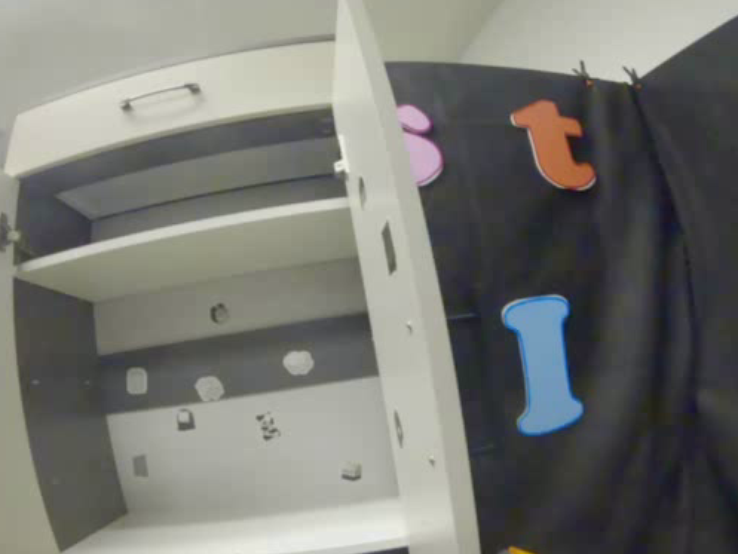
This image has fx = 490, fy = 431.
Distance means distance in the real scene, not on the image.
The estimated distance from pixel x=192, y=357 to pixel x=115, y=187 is 36cm.
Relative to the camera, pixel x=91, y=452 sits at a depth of 63cm.
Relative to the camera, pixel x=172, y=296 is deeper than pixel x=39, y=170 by 25cm.
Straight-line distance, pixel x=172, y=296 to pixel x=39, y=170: 36cm.
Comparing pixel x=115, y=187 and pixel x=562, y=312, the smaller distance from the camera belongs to pixel x=115, y=187.
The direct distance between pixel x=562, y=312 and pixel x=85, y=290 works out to 92cm.
